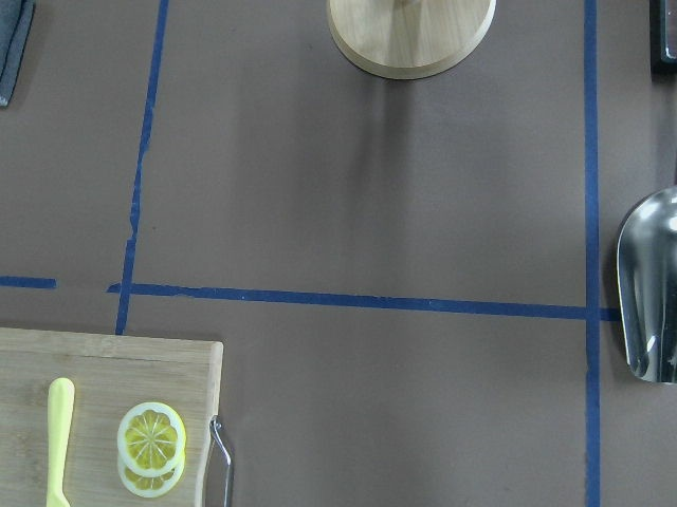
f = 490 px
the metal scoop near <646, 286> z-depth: 0.362 meters.
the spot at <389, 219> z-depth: 0.423 meters.
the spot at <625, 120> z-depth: 0.407 meters.
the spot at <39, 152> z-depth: 0.486 meters.
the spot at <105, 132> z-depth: 0.478 meters.
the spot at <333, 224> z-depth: 0.430 meters.
